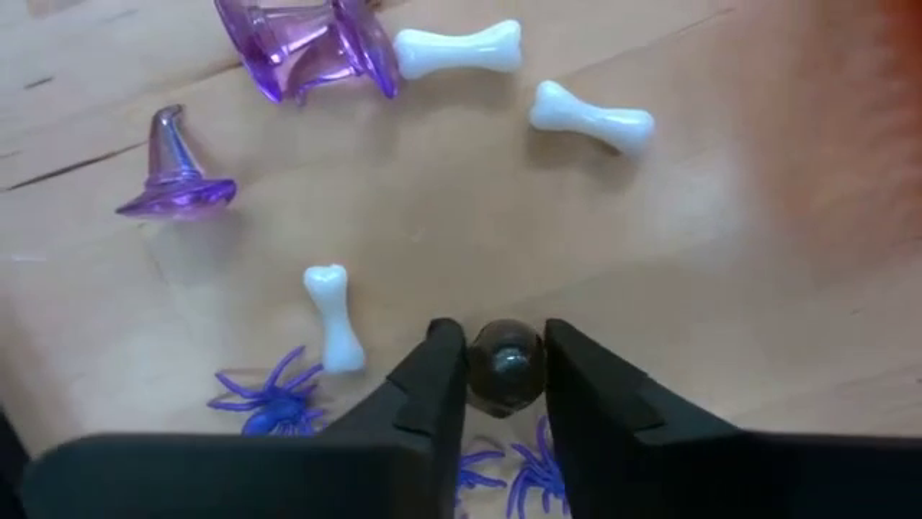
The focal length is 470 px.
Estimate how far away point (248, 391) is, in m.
0.107
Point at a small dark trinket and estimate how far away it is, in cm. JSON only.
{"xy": [507, 358], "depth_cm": 9.5}
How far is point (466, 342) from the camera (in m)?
0.103
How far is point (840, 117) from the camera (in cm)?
9.2
